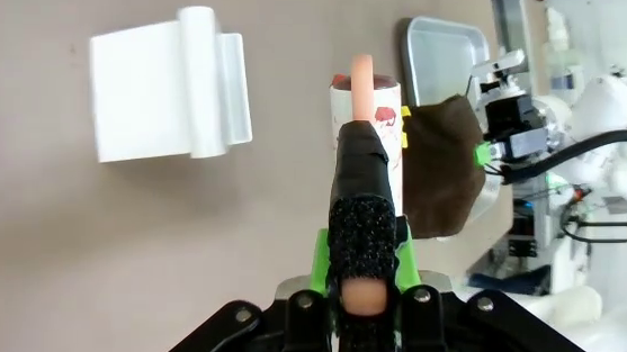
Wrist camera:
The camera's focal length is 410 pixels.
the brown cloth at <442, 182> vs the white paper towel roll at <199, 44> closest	the white paper towel roll
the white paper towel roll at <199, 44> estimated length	11 centimeters
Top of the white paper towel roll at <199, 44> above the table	9 centimeters
